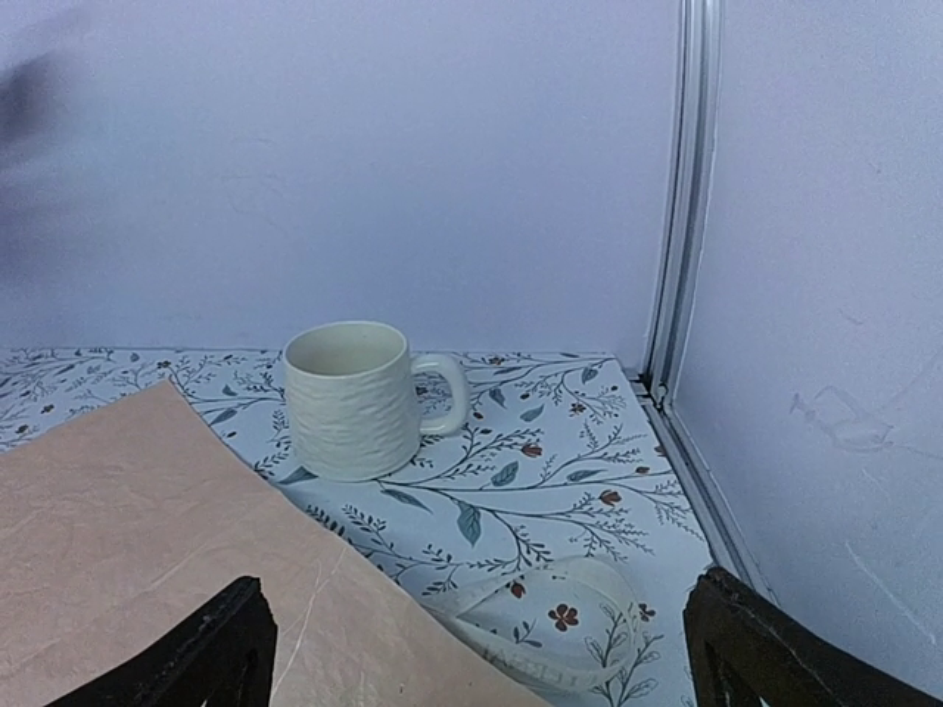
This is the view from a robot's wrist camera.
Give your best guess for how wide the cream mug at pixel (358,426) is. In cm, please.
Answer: about 13 cm
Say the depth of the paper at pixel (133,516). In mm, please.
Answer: about 285 mm
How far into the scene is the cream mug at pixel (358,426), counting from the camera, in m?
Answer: about 0.32 m
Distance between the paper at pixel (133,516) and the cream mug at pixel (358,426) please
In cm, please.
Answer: about 18 cm
